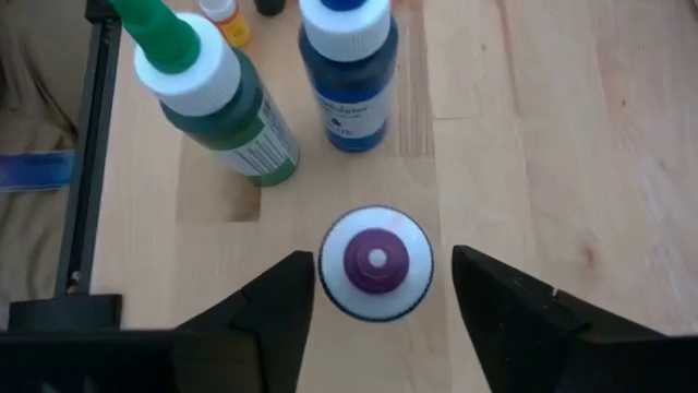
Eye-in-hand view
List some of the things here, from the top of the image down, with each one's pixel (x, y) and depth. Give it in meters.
blue paint bottle: [348, 48]; 0.107 m
green paint bottle: [207, 88]; 0.102 m
purple paint bottle: [376, 263]; 0.078 m

